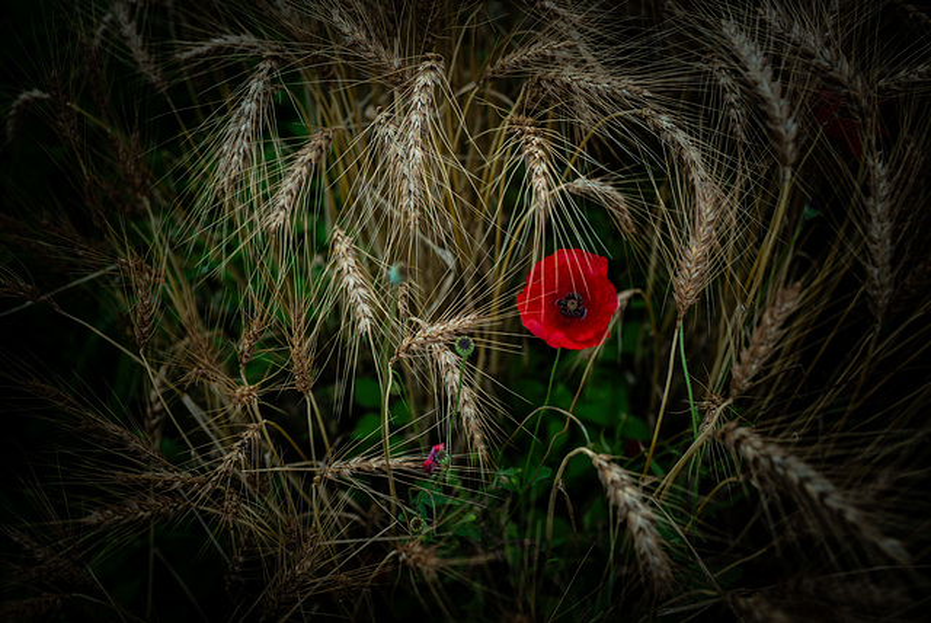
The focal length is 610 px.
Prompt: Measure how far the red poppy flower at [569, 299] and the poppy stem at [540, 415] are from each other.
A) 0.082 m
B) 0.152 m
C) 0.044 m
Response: A

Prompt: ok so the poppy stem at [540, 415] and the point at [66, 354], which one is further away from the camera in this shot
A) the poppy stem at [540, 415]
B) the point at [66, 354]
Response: B

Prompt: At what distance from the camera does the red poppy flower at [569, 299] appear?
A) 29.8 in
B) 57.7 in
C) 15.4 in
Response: C

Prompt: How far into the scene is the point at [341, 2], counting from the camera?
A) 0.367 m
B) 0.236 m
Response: A

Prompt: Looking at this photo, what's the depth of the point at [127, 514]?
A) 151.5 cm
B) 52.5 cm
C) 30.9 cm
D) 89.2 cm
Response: C

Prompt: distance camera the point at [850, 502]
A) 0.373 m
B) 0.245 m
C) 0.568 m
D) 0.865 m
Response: B

